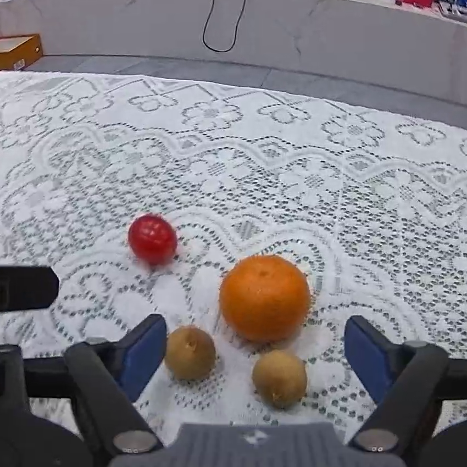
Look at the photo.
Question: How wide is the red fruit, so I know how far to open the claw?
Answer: about 35 millimetres

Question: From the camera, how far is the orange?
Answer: about 201 millimetres

